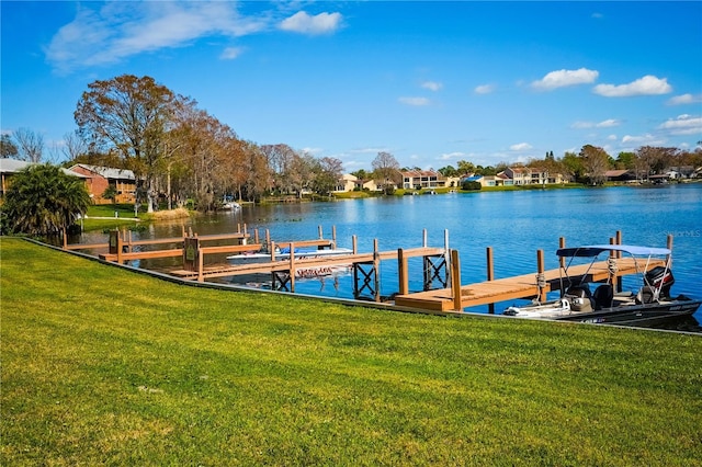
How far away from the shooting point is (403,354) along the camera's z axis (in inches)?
372

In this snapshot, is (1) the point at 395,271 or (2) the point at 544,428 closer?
(2) the point at 544,428

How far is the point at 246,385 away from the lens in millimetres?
7820

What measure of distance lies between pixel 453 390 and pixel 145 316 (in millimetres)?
7751

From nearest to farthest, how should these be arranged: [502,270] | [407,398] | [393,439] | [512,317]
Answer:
[393,439], [407,398], [512,317], [502,270]

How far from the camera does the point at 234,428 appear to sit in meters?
6.39

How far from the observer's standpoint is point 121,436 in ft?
20.3

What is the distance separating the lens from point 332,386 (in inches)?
306

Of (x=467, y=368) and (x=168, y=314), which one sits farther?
(x=168, y=314)

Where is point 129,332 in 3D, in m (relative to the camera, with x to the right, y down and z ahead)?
(-4.06, 1.82, 10.95)

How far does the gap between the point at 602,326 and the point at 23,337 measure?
10.5m

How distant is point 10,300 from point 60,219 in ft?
122

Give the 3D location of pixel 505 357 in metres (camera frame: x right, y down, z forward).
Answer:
(2.36, 1.90, 9.11)

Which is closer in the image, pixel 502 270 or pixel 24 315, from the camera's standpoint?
pixel 24 315

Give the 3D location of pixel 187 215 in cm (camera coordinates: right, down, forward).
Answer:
(-2144, -237, 7788)

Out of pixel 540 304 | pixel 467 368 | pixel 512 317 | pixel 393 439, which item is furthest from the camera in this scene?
pixel 540 304

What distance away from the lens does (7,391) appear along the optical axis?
24.4 feet

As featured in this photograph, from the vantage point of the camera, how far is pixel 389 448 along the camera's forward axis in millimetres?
5859

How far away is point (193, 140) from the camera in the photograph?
75.2 meters

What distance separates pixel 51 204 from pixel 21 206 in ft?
7.25

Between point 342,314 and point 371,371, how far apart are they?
183 inches

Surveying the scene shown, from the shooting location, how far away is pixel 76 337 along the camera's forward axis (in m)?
10.5

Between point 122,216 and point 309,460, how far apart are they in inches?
2698
